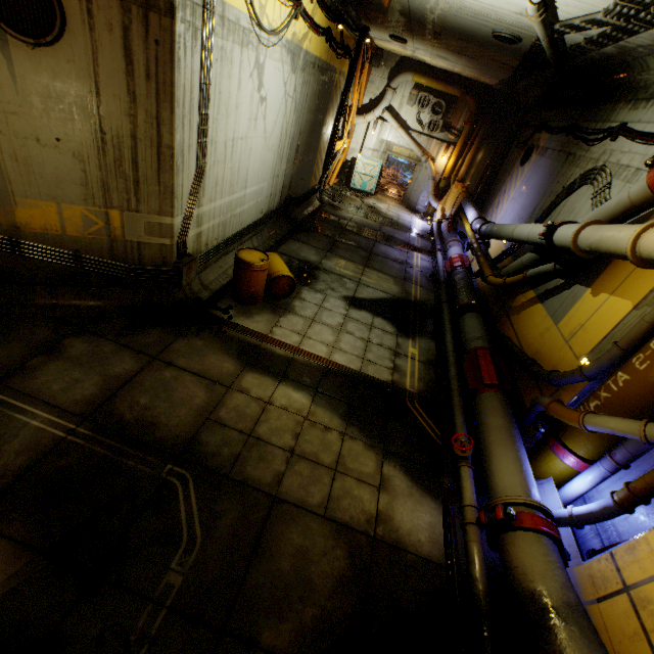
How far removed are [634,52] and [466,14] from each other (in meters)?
3.94

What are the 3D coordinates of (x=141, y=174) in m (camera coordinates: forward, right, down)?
(5.53, -3.14, -2.58)

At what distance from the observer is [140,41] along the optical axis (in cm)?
454

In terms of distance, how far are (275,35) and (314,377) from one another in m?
7.27

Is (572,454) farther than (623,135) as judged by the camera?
No

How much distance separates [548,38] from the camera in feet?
24.1

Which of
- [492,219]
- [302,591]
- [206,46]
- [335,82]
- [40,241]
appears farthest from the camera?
[492,219]

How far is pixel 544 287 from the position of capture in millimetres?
8414

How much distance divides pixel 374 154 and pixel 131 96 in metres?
18.2

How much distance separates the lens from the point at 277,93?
8320 millimetres

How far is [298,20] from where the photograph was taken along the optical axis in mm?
7984

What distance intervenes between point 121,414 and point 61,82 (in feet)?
15.7

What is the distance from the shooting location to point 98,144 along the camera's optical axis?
5.09 m

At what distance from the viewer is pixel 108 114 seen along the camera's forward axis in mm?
4914

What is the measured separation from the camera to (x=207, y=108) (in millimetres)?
5859

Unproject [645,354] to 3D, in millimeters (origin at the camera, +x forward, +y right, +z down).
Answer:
(4703, 4578, 389)

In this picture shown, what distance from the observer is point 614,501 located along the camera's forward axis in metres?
4.64

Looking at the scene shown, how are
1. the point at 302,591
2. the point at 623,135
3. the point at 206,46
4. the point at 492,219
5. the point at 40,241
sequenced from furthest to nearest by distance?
1. the point at 492,219
2. the point at 623,135
3. the point at 40,241
4. the point at 206,46
5. the point at 302,591

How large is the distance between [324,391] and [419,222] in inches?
624

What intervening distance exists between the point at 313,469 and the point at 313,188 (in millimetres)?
13476

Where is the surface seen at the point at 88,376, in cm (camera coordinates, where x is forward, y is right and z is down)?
(536, -391, 81)

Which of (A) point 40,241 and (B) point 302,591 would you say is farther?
(A) point 40,241

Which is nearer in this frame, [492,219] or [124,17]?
[124,17]
